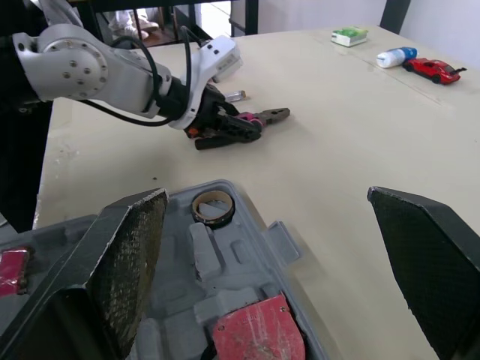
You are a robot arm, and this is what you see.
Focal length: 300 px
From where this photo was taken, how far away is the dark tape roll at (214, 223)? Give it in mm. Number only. 279
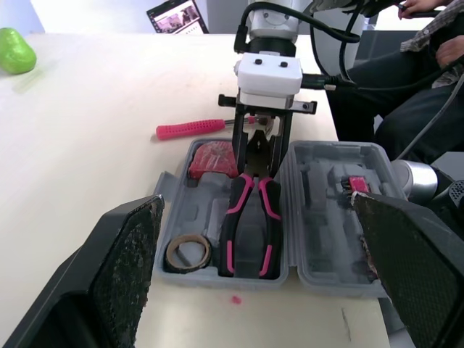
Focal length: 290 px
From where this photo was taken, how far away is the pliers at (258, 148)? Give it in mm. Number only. 308
